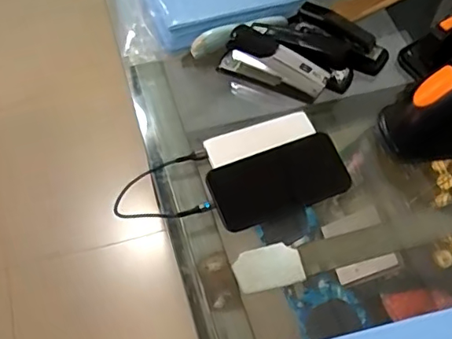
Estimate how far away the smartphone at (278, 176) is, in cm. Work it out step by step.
Opposite edges: (215, 204), (341, 158)
Actual size across the line of sight ≈ 15.8 cm
Apparent size = √((341 - 215)² + (204 - 158)²) = 134 px
Focal length ≈ 530 px
Depth = focal length × actual size / apparent size = 530 × 15.8 / 134 = 62.5 cm
